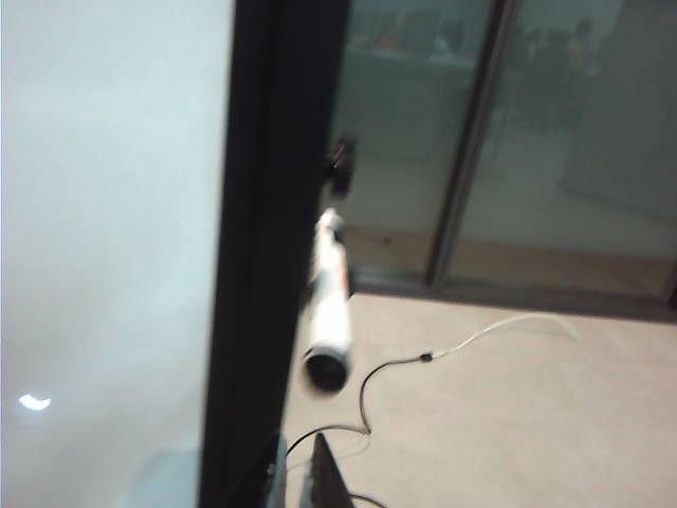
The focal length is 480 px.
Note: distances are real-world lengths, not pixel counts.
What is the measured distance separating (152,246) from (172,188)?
25 mm

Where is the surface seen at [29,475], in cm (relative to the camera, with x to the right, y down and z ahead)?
(-15.3, 10.8, 23.2)

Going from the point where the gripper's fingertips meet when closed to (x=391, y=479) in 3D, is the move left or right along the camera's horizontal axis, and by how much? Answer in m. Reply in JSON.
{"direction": "right", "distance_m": 0.123}

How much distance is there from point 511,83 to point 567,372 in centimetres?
98.8

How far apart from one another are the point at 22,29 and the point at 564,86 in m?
1.685

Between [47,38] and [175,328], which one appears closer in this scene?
[47,38]

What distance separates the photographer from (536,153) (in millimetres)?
1658

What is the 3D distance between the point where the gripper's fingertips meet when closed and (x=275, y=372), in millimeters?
104

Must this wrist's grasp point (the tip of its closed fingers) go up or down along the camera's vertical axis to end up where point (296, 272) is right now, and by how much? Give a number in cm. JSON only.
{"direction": "up", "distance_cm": 3.0}

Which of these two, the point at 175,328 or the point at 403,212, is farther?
the point at 403,212

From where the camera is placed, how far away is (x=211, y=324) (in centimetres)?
20.3

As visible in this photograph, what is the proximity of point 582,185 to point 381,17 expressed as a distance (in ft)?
3.006

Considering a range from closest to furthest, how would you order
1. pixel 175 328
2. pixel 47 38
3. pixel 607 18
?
pixel 47 38 → pixel 175 328 → pixel 607 18

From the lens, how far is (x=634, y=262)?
1895mm

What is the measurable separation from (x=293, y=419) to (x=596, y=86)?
139.3 centimetres

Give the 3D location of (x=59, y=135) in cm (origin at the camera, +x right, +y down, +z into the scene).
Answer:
(-9.9, -4.0, 16.7)

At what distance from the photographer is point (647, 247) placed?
6.118 ft

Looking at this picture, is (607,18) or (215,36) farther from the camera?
(607,18)

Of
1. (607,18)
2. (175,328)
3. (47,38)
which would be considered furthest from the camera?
(607,18)

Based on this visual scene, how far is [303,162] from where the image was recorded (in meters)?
0.161

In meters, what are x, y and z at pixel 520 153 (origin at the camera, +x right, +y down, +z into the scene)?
(0.604, -0.337, 1.654)

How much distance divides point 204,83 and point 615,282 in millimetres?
2108

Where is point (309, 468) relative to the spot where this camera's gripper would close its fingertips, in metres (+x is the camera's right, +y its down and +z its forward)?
(-0.075, 0.477, 1.055)

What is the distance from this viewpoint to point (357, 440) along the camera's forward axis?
1251 mm

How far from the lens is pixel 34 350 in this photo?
203 millimetres

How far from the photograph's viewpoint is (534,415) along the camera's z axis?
57.06 inches

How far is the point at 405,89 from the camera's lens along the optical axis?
154.6 centimetres
